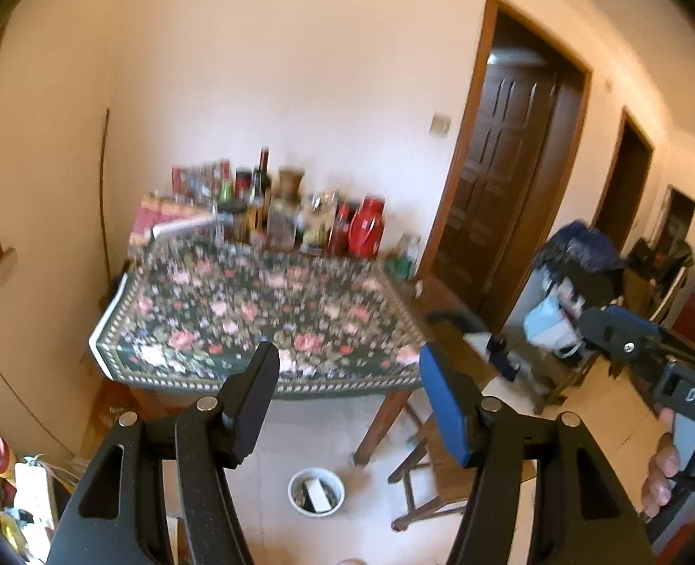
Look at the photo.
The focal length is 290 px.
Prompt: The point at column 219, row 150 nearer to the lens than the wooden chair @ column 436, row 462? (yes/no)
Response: No.

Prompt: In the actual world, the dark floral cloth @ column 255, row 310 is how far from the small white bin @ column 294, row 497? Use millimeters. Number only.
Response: 664

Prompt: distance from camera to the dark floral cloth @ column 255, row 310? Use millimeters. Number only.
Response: 617

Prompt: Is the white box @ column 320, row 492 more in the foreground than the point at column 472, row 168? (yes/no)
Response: Yes.

